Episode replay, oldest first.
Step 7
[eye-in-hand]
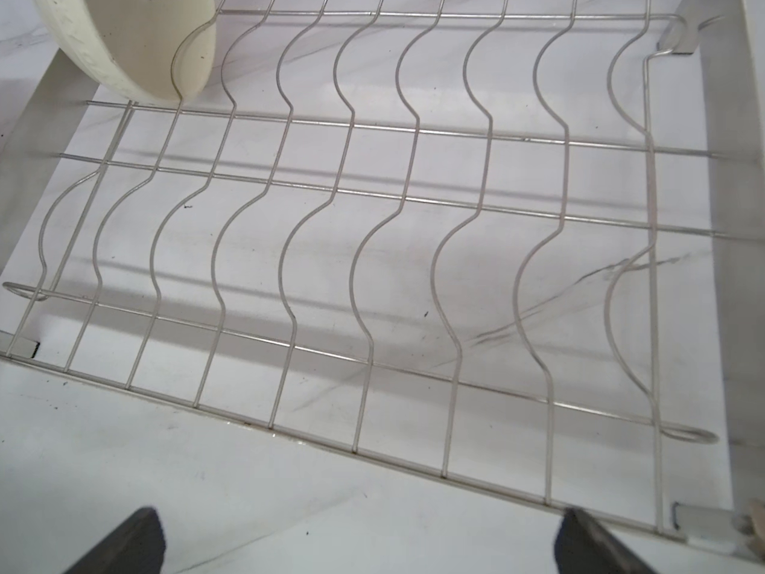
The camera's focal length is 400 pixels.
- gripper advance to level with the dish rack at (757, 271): 7.4 cm
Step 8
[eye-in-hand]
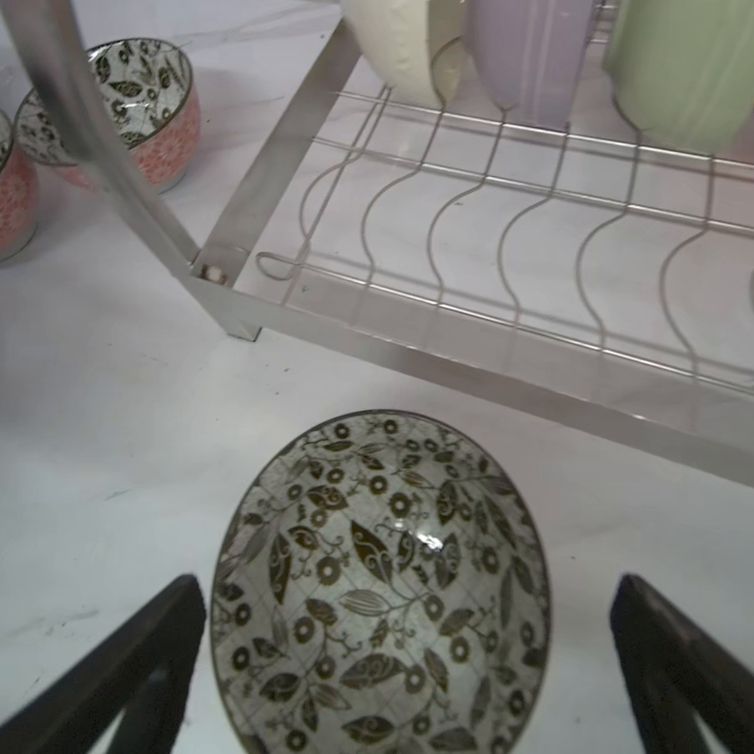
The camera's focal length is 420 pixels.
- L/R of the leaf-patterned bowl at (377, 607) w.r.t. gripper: left
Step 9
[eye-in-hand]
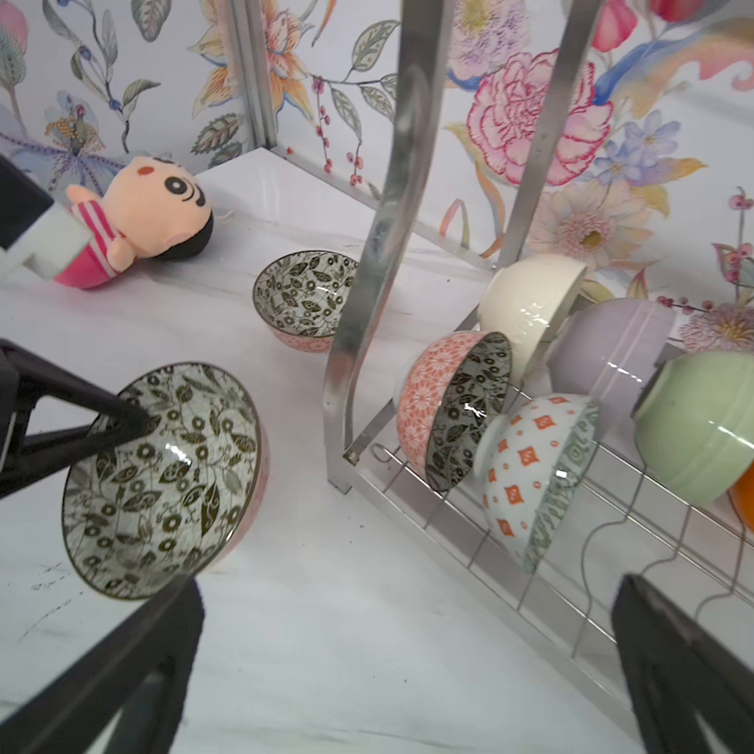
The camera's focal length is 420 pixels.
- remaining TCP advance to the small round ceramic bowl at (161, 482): 15.2 cm
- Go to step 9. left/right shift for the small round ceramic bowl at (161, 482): left by 15.6 cm
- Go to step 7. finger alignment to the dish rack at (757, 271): right by 15.0 cm and up by 2.9 cm
